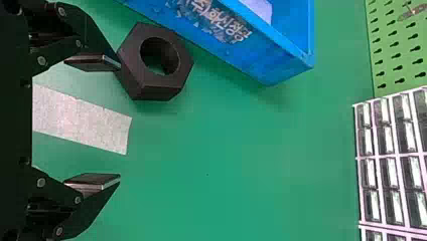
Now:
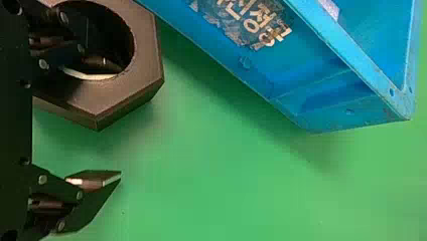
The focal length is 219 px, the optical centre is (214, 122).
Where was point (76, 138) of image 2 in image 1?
[155, 107]
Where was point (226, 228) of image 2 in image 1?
[236, 143]
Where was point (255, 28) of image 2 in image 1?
[232, 33]
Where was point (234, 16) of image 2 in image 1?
[220, 28]
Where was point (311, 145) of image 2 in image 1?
[270, 93]
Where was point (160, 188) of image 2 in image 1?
[200, 127]
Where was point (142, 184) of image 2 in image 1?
[191, 126]
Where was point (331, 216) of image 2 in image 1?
[289, 132]
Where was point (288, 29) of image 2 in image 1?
[250, 32]
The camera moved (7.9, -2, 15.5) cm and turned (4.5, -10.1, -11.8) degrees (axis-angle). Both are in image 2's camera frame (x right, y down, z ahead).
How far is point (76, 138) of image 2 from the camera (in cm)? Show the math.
Match in image 1: (155, 107)
Lens distortion: small
With the camera's turn undone = (155, 107) rotated by (-4.5, 10.1, 11.8) degrees = (197, 117)
Parallax in x = 197 - 76 = 121 px
Pixels from centre = 197 - 214 = -17 px
Depth = (focal length * move right - pixels from centre * move ahead) / parallax = (219 * 7.9 - (-17) * 15.5) / 121 = (1730.1 - (-263.5)) / 121 = 1993.6 / 121 = 16.5 cm
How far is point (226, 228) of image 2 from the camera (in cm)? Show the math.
Match in image 1: (236, 143)
Lens distortion: small
With the camera's turn undone = (236, 143) rotated by (-4.5, 10.1, 11.8) degrees = (269, 170)
Parallax in y = 170 - 228 = -58 px
Pixels from centre = 170 - 122 = 48 px
Depth = (focal length * move down - pixels from centre * move ahead) / parallax = (219 * (-2) - 48 * 15.5) / (-58) = (-438 - 744) / (-58) = -1182 / (-58) = 20.4 cm
